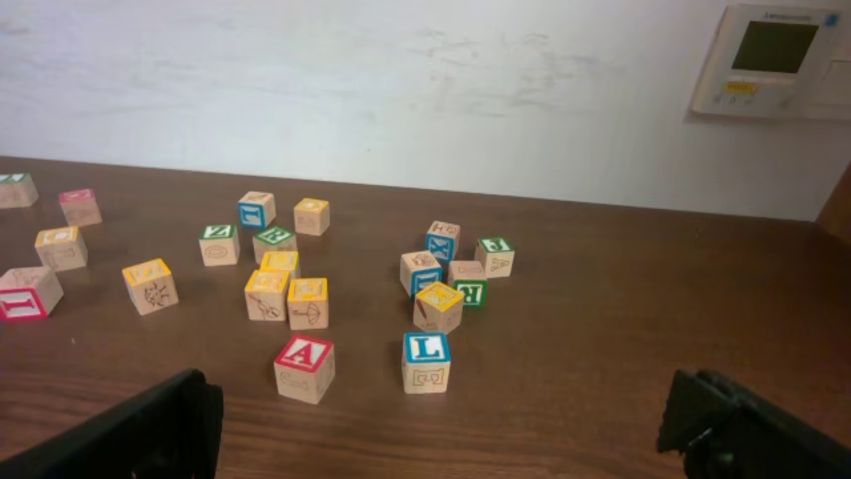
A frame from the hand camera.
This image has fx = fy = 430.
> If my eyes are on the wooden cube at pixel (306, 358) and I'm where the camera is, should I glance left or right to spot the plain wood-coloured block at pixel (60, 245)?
left
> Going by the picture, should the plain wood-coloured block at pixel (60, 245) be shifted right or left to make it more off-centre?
left
